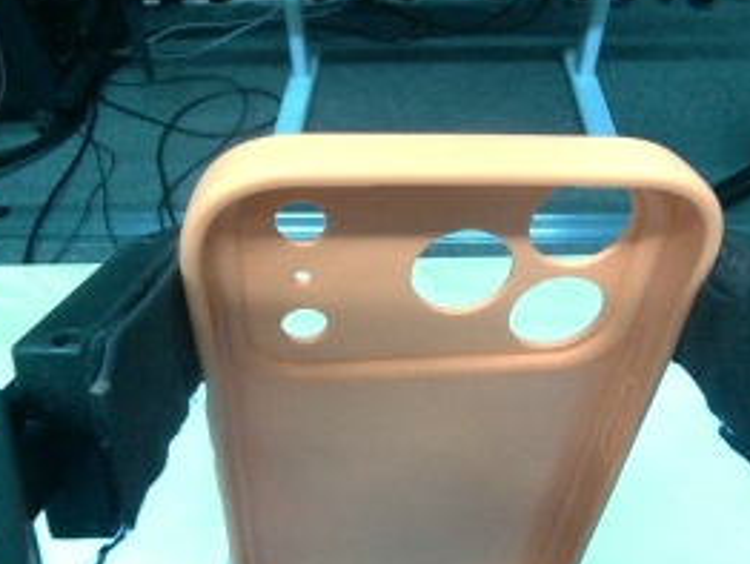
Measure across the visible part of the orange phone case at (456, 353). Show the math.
Physical span ≈ 6.7 cm
Edge pixels: (201, 353), (671, 353)
Span in pixels = 671 − 201 = 470 px
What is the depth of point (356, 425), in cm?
10.0
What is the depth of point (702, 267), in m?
0.082
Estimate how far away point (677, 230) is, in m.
0.083
